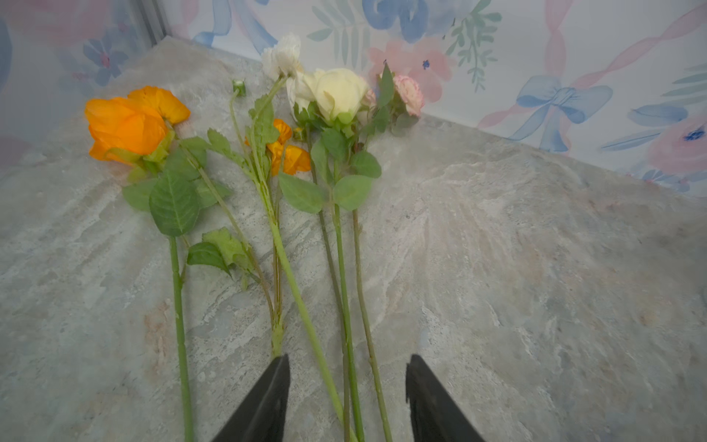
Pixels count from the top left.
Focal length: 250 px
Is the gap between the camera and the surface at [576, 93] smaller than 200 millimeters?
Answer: No.
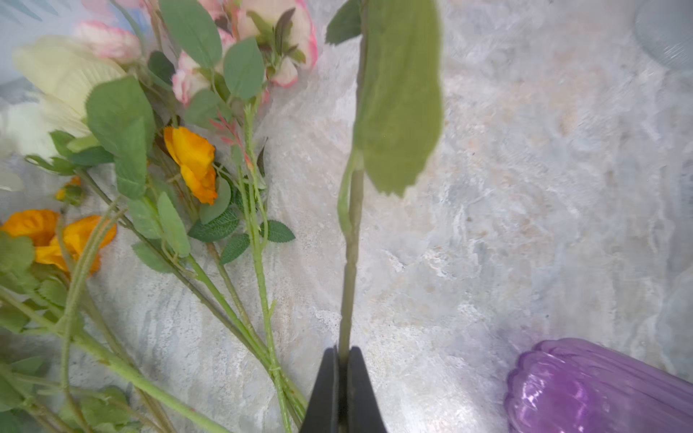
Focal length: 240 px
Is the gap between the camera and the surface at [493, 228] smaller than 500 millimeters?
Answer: Yes.
